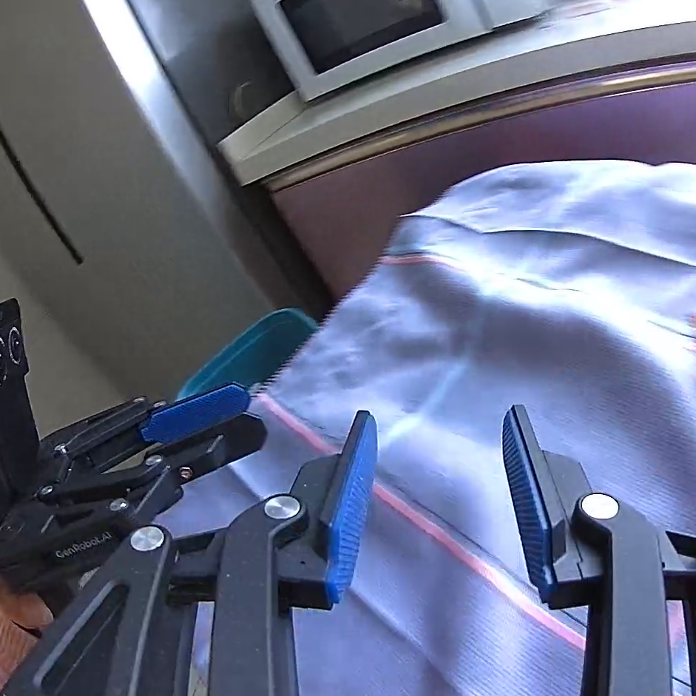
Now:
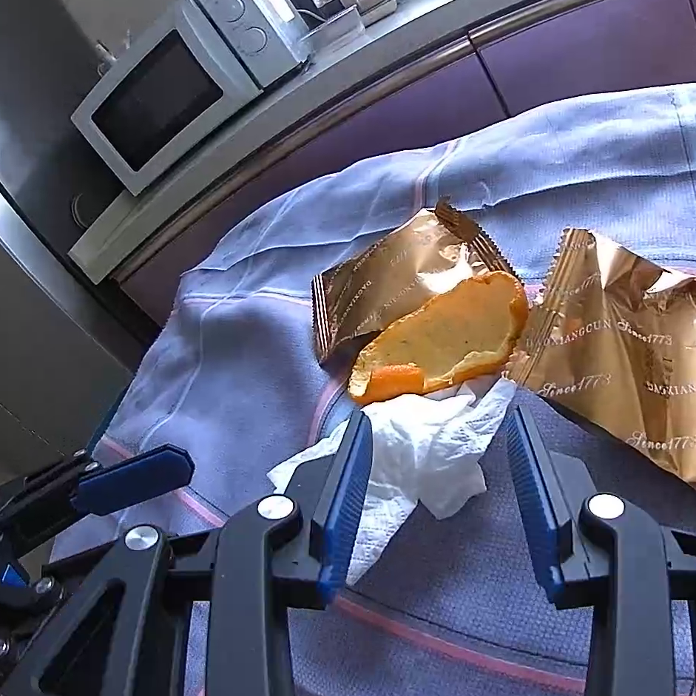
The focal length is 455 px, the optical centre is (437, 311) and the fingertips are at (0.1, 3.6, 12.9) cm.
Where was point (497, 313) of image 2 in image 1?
out of view
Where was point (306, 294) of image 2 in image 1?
[678, 328]
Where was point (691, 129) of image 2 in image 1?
out of view
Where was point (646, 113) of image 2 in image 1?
out of view
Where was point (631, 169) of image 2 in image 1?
out of view
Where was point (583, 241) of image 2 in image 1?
out of view
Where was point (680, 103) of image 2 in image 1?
out of view
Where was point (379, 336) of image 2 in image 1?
out of view
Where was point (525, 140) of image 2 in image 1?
out of view
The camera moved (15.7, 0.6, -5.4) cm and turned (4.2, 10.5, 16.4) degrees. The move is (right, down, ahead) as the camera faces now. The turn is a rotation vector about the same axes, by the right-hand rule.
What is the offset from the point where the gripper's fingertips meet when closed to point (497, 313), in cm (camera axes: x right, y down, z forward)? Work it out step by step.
In image 1: out of view, so can't triangulate
Estimated depth ~ 16.0 cm
Right of the camera = (x - centre x) * depth / focal length = (497 - 437) * 16.0 / 455 = 2.1 cm
Down from the camera = (y - centre y) * depth / focal length = (313 - 311) * 16.0 / 455 = 0.1 cm
From the fingertips = (right, down, depth) - fingertips = (2.1, 0.1, 16.0) - (0.1, 3.6, 12.9) = (2.0, -3.5, 3.1) cm
Between the fingers? no
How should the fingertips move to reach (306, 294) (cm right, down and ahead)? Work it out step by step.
In image 1: (678, 328)
Lens distortion: large, but it has little effect on this depth
Without the rotation = (678, 328) rotated by (-4.2, -10.5, -16.4) degrees = (581, 306)
Disparity in x = 581 - 306 = 275 px
Pixels from centre = 581 - 437 = 144 px
Depth = (focal length * move right - pixels from centre * move ahead) / disparity = (455 * 15.7 - 144 * (-5.4)) / 275 = (7143.5 - (-777.6)) / 275 = 7921.1 / 275 = 28.8 cm
Right of the camera ~ -8.5 cm
Down from the camera ~ -1.1 cm
From the fingertips = (right, down, depth) - fingertips = (-8.5, -1.1, 28.8) - (0.1, 3.6, 12.9) = (-8.6, -4.7, 15.9) cm
Between the fingers? no
